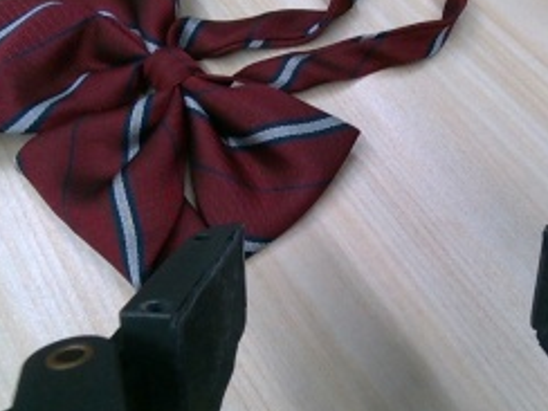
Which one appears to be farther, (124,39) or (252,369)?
(124,39)

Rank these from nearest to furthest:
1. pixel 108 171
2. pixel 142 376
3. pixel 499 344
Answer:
pixel 142 376 → pixel 499 344 → pixel 108 171

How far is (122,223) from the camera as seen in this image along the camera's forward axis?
0.157m

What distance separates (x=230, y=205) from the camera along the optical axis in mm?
159

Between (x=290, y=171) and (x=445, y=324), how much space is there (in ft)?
0.224

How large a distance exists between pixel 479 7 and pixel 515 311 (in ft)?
0.377

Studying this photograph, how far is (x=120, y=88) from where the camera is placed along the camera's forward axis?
17.1 cm

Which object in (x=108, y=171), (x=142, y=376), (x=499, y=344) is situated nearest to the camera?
(x=142, y=376)

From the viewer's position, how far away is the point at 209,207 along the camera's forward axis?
0.526ft

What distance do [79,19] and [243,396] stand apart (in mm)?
135

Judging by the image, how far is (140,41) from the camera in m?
0.175

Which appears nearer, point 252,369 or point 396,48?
point 252,369

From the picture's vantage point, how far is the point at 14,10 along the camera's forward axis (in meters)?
0.185

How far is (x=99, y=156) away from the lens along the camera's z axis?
0.540 ft

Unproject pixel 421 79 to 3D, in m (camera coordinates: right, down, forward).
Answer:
(0.054, -0.046, 0.173)

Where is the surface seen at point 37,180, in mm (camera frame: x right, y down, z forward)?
(-74, -8, 166)

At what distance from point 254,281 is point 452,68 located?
0.341 feet

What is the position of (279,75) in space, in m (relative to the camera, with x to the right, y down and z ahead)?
(0.003, -0.045, 0.173)

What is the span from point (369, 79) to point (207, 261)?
11.5 cm

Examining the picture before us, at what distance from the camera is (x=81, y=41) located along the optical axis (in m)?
0.177

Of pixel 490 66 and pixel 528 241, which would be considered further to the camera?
pixel 490 66

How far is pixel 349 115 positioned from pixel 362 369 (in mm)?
86

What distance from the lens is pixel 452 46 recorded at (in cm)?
17.5
